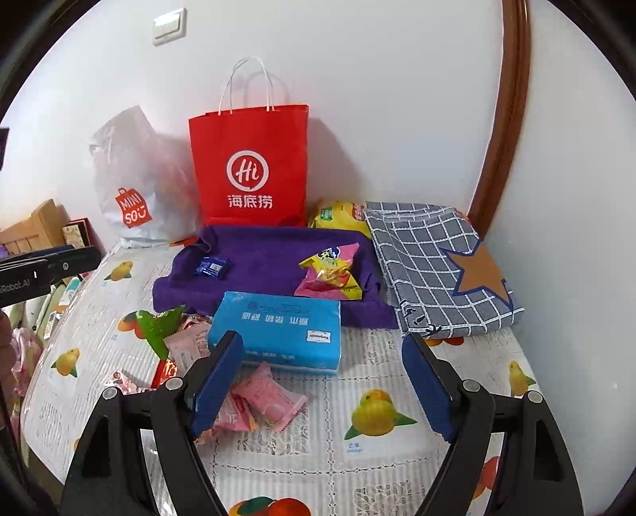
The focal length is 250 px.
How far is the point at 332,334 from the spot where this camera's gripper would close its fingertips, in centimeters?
14.1

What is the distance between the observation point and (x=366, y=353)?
31.2cm

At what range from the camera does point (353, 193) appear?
1.857ft

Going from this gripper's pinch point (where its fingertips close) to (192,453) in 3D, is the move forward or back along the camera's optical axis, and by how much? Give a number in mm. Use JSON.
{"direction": "back", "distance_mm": 86}

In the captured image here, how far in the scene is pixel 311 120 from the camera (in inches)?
17.67

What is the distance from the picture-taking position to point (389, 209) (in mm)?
524

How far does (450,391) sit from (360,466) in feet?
0.672

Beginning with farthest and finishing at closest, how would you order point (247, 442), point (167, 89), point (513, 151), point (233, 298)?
point (513, 151) → point (167, 89) → point (233, 298) → point (247, 442)

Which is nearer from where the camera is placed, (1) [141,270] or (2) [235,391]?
(2) [235,391]

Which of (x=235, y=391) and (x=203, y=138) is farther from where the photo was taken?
(x=203, y=138)

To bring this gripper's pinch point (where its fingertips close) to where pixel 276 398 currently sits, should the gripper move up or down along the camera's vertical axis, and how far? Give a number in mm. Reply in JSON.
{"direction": "down", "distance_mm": 100}

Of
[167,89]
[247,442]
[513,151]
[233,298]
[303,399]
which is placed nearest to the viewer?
[247,442]

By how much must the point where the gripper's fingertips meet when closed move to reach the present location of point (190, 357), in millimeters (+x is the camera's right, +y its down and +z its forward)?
(-132, 49, 77)

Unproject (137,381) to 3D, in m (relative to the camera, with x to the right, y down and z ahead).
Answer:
(-0.252, 0.151, 0.235)

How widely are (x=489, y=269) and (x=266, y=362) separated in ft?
1.422

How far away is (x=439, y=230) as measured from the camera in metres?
0.489

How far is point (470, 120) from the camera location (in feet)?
1.396

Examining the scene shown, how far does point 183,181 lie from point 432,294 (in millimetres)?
546

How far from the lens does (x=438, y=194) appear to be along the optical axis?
0.564 meters

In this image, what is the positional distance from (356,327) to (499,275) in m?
0.310

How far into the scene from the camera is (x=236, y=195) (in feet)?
1.477

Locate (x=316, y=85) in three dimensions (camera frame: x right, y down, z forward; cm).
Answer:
(-1.4, -37.7, 39.6)

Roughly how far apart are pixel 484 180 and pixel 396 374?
0.540 m

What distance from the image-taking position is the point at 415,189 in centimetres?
55.7

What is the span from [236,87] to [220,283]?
1.331ft

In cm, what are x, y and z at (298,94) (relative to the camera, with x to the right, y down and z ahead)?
(-5.1, -36.3, 40.7)

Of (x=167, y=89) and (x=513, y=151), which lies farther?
(x=513, y=151)
